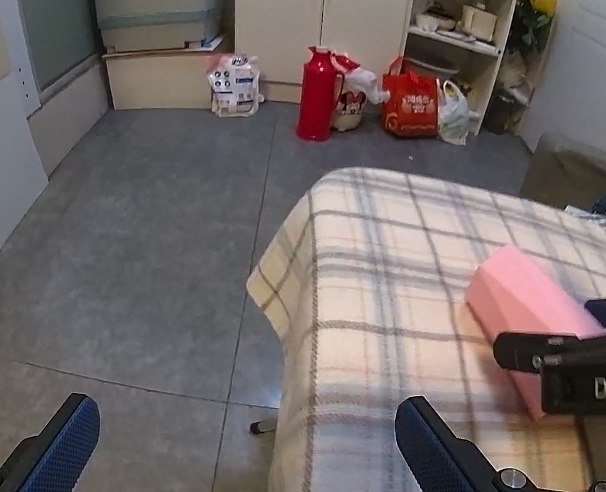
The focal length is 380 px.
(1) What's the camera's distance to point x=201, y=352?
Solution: That's 72.4 cm.
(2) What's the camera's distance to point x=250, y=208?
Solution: That's 107.0 cm.
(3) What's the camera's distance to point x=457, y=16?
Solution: That's 147.1 cm.
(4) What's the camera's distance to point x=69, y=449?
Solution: That's 7.3 cm.
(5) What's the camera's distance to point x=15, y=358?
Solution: That's 63.2 cm.
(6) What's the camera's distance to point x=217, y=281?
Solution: That's 86.6 cm.
